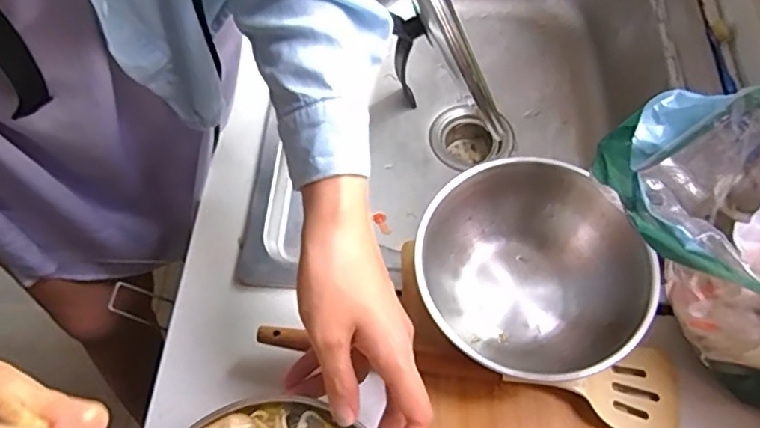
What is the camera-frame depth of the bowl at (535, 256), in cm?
44.5
